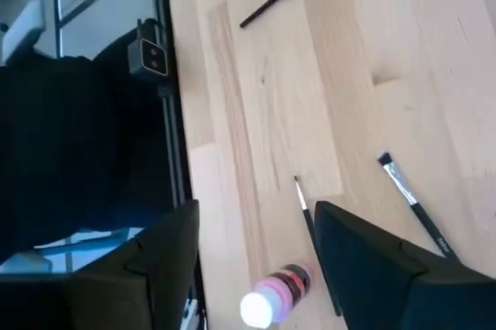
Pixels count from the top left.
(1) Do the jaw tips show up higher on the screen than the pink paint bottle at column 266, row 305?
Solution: yes
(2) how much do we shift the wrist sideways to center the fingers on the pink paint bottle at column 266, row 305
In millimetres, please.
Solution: right by 15 mm
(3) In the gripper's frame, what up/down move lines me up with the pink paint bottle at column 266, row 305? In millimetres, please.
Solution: down by 121 mm
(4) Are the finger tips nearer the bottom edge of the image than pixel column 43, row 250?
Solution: no
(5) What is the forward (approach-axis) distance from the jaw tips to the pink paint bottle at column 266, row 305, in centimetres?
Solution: 7.3 cm
